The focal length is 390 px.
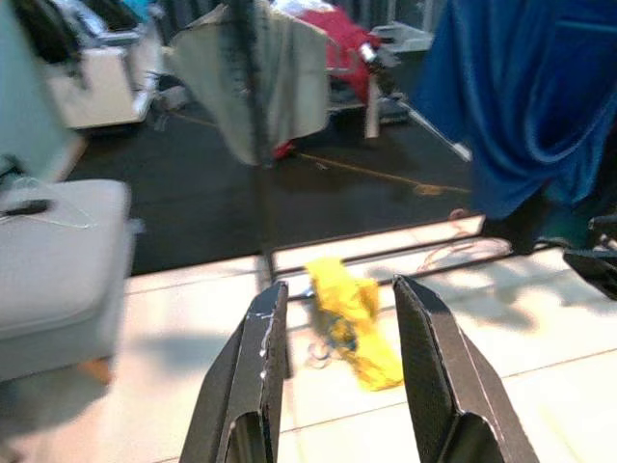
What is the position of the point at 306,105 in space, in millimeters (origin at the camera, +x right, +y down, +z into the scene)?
(-11, -201, 629)

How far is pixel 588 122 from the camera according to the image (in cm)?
70.0

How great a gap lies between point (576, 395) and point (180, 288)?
0.950m

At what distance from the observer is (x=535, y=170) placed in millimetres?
782

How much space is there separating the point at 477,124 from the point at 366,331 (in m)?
0.491

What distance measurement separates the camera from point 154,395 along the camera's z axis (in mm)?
814

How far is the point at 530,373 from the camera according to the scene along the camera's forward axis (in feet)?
2.757

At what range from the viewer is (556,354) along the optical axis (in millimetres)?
878

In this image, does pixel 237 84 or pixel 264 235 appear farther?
pixel 264 235

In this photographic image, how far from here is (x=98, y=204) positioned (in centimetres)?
86.4

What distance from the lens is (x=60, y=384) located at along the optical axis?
835 mm

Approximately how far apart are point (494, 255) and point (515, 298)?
15.5 cm

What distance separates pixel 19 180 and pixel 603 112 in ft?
4.091

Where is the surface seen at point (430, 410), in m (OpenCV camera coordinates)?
(0.024, 0.036, 0.078)

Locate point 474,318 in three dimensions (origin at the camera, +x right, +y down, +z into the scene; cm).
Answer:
(39.8, 21.8, 95.4)

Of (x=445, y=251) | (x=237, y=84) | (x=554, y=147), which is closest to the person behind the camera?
(x=237, y=84)

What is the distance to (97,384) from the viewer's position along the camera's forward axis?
2.738 ft

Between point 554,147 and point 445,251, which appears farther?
point 445,251

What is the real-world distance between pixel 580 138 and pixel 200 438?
33.10 inches

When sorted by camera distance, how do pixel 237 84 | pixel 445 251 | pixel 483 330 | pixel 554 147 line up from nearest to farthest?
1. pixel 237 84
2. pixel 554 147
3. pixel 483 330
4. pixel 445 251

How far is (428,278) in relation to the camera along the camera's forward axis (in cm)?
107.0

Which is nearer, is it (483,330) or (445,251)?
(483,330)

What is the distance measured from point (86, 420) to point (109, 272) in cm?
31.1
